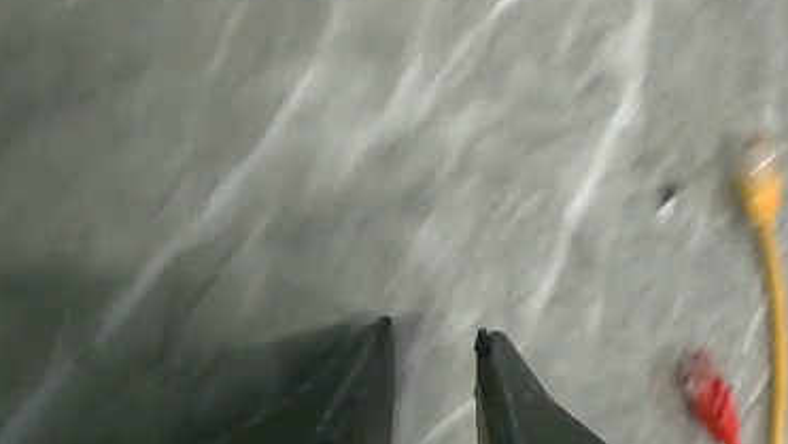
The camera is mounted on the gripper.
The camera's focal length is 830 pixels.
Is the pixel column number of the yellow plug located at column 759, row 177 lower than that of the image's centre column?
[A] no
[B] yes
=> [A] no
To hold on to the red plug located at column 712, row 404 for as long as possible while panning, which way should the camera go, right or left?
[A] right
[B] left
=> [A] right
Sweeping a ruler's edge top-to-bottom across the picture, which object does it meet first, the yellow plug located at column 759, row 177 or the red plug located at column 712, row 404?
[A] the yellow plug
[B] the red plug
=> [A] the yellow plug
